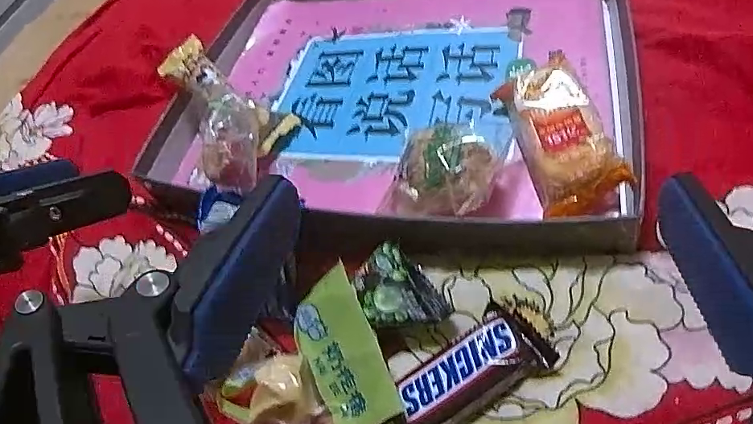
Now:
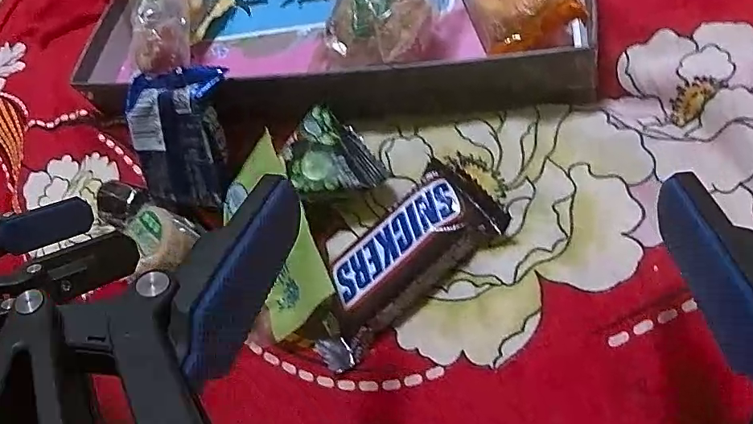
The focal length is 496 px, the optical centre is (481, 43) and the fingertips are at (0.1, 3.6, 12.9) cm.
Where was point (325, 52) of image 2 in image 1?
[397, 195]
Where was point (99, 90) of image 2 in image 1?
[162, 187]
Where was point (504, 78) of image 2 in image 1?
[561, 236]
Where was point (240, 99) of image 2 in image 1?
[314, 228]
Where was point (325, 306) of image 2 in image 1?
[390, 419]
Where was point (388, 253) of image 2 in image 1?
[451, 379]
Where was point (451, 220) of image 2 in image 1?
[508, 356]
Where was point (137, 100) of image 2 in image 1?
[209, 212]
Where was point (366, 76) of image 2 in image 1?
[437, 225]
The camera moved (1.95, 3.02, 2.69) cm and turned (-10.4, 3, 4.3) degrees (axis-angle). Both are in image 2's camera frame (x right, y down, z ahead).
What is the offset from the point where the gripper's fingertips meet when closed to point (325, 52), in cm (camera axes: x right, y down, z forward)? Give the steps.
Same point in image 1: (397, 195)
Lens distortion: small
Corrected for the turn = (397, 195) rotated by (10.4, -3, -4.3) degrees = (382, 108)
Parallax in x = 382 - 325 = 57 px
Pixels from centre = 382 - 481 = -99 px
Depth = (focal length * move right - pixels from centre * move ahead) / parallax = (496 * 1.95 - (-99) * 2.69) / 57 = (967.2 - (-266.31)) / 57 = 1233.51 / 57 = 21.6 cm
Right of the camera ~ -7.1 cm
Down from the camera ~ 0.4 cm
Offset = (right, down, depth) - fingertips = (-7.1, 0.4, 21.6) - (0.1, 3.6, 12.9) = (-7.2, -3.2, 8.7) cm
Between the fingers? no
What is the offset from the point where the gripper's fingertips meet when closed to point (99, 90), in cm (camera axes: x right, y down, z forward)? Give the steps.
Same point in image 1: (162, 187)
Lens distortion: too large to triangulate
Depth by eye ~ 22.1 cm
Right of the camera ~ -22.0 cm
Down from the camera ~ 2.7 cm
Offset = (right, down, depth) - fingertips = (-22.0, 2.7, 22.1) - (0.1, 3.6, 12.9) = (-22.1, -0.9, 9.2) cm
Between the fingers? no
